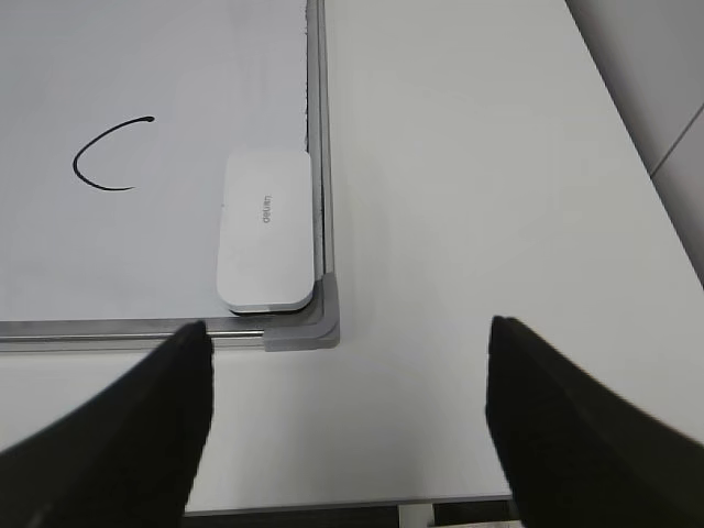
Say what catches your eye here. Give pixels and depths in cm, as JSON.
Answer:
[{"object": "white table", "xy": [473, 198], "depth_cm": 43.2}]

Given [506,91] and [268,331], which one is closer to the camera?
[268,331]

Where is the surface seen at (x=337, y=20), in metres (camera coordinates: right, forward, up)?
(-0.018, 0.561, 0.232)

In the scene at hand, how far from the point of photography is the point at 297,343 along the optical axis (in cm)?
34.3

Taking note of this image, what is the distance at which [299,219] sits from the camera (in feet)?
1.206

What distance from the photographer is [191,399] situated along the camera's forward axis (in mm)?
104

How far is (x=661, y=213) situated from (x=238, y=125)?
35.0 cm

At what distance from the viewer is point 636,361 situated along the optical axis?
356 mm

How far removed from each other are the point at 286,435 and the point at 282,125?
0.833 feet

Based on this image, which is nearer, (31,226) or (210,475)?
(210,475)

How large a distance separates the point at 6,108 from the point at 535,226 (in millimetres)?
442

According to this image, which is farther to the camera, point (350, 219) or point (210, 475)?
point (350, 219)

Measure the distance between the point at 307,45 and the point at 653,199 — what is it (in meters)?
0.339

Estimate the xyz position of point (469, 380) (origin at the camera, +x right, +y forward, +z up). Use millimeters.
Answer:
(73, 343, -86)

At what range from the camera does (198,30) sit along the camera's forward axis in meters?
0.528

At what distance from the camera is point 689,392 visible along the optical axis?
1.133ft

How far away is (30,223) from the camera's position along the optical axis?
1.266 ft

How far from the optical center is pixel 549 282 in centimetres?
38.9
